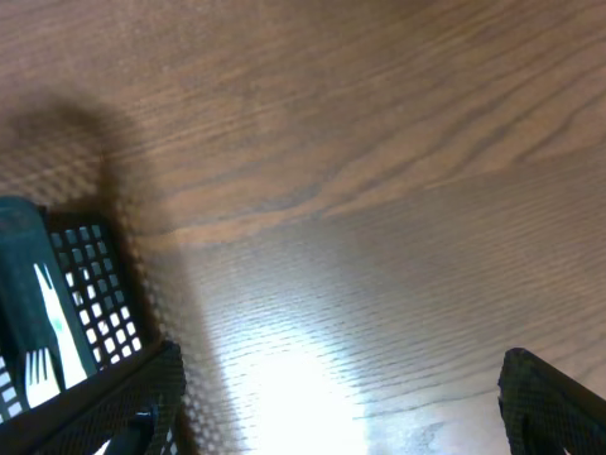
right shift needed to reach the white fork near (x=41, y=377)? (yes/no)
no
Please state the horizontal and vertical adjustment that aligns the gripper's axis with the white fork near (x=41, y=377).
left: 23.0 centimetres, down: 16.5 centimetres
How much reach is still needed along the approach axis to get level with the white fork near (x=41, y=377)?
roughly 16.2 centimetres
